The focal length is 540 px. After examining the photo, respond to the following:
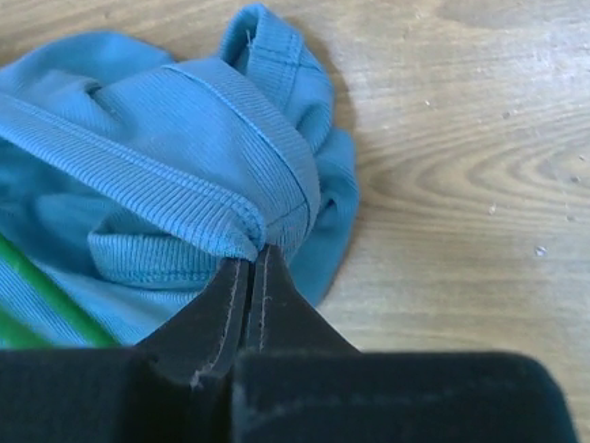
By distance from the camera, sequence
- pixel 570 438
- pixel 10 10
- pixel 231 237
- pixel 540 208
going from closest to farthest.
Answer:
1. pixel 570 438
2. pixel 231 237
3. pixel 540 208
4. pixel 10 10

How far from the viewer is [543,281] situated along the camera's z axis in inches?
8.59

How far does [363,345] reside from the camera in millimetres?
246

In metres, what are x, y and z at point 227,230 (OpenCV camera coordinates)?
(-0.018, 0.002, 0.144)

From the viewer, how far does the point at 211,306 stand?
0.101 metres

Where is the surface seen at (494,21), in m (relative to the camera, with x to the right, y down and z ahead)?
(0.079, -0.080, 0.209)

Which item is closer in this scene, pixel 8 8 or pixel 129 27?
pixel 129 27

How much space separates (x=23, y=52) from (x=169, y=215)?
0.191 m

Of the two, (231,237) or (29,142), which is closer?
(231,237)

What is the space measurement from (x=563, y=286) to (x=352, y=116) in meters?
0.110

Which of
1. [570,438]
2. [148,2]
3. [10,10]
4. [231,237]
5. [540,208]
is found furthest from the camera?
[10,10]

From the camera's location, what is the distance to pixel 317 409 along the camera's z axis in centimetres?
3.3

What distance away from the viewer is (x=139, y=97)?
0.214 meters

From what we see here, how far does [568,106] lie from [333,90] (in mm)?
92

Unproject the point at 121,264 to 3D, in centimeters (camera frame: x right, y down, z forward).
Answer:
(-7.5, 1.8, 23.1)

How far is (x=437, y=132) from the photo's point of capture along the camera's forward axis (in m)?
0.222

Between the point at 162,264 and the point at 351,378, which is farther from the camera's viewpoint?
the point at 162,264

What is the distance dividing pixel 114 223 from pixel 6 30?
0.457 ft

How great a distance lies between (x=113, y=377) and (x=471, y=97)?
207 mm

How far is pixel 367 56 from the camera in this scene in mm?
226

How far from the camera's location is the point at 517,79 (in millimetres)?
209

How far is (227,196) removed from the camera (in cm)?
15.4

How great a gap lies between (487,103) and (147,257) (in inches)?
6.07
